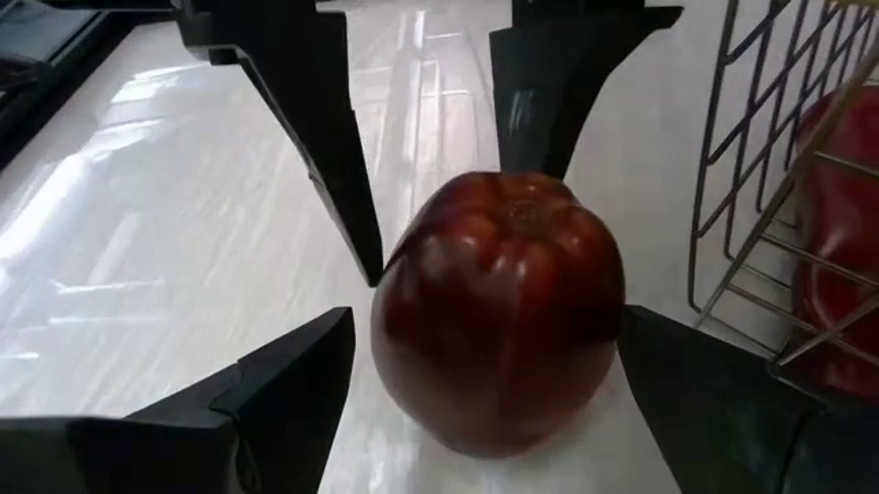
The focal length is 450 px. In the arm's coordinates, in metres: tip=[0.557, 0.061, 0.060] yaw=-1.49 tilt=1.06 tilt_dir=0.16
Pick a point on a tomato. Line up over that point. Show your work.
Tomato: pixel (501, 316)
Where the gripper would land: (484, 328)
Error right in the picture ≈ 0.005 m
Error up in the picture ≈ -0.005 m, ignoring height (the point only appears above the landing spot because of the viewpoint)
Picture right, in the arm's axes = (cos(yaw), sin(yaw)) = (cos(-1.49), sin(-1.49)) = (0.081, -0.997)
Picture up, in the arm's axes = (-sin(yaw), cos(yaw)) = (0.997, 0.081)
Move = error right × picture right + error up × picture up = 0.005 × (0.081, -0.997) + (-0.005) × (0.997, 0.081) = (-0.005, -0.005) m
New position = tip + move = (0.557, 0.061) + (-0.005, -0.005) = (0.552, 0.056) m
Length of the move = √((-0.005)² + (-0.005)²) = 0.007 m
Already lined up (within 0.02 m)? 0.007 < 0.02, so yes
